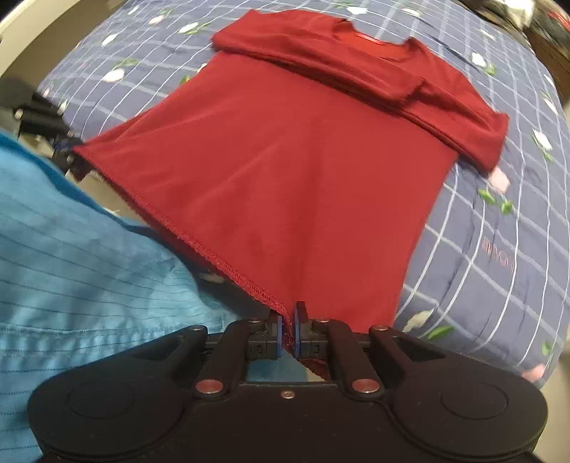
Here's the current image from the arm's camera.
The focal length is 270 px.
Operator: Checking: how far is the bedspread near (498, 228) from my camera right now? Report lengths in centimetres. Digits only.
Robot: 28.5
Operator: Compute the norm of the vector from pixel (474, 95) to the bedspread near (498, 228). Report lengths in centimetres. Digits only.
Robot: 25.3
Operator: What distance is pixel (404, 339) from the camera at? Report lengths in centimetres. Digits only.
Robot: 8.0
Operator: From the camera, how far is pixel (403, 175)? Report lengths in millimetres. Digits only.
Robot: 287
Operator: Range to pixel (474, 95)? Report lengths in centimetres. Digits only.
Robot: 32.9
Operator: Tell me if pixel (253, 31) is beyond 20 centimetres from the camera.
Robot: yes
